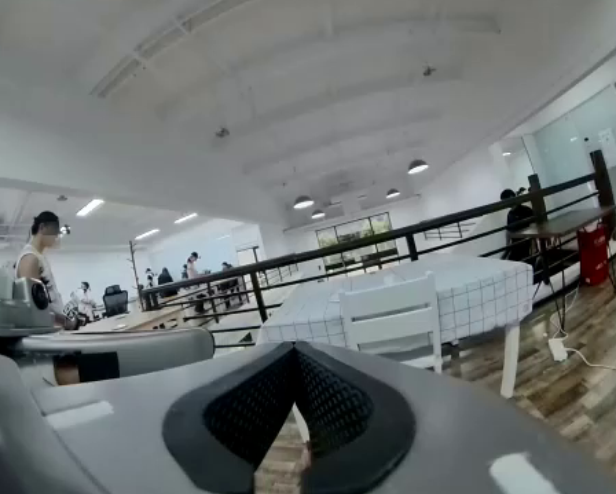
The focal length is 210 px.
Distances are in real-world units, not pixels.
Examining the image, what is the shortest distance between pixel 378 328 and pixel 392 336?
2.71 inches

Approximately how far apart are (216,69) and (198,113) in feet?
2.639

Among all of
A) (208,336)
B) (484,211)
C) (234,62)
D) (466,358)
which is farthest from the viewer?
(234,62)

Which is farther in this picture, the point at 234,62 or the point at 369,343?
the point at 234,62

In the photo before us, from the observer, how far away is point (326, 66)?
2.482 meters

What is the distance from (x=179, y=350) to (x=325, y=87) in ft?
12.774

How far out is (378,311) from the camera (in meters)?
0.757

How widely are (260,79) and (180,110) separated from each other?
129.7 centimetres

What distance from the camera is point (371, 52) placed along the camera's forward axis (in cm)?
232.0

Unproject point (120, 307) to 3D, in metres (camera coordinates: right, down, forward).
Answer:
(-3.090, 1.048, 2.640)

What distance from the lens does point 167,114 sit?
2405 millimetres

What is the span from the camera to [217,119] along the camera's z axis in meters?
2.868

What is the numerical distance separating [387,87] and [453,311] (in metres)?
4.018

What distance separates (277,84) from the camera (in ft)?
8.569

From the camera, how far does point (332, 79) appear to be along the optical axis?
273.9 centimetres

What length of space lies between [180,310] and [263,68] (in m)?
3.222

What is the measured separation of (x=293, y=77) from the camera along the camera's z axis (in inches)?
101.07

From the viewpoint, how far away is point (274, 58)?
2158mm

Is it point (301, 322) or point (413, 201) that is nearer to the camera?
point (301, 322)

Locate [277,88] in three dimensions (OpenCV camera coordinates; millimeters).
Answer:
(-454, -2440, 2689)

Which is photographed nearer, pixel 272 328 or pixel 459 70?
pixel 272 328

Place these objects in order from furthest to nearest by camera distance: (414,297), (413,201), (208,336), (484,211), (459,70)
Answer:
1. (413,201)
2. (459,70)
3. (484,211)
4. (414,297)
5. (208,336)

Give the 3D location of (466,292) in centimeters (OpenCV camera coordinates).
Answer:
(63.6, 18.6, 72.0)
